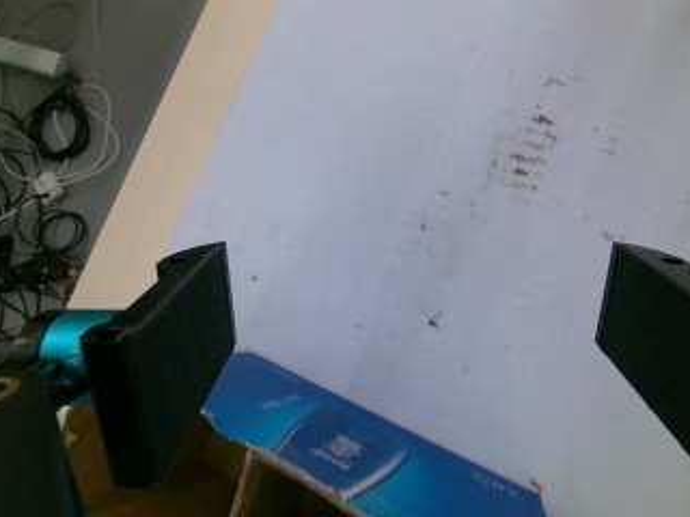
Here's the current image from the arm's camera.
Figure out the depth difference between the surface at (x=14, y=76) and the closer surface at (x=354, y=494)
Roughly 1.230m
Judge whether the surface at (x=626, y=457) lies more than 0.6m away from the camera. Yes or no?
No
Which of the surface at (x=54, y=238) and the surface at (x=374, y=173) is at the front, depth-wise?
The surface at (x=374, y=173)
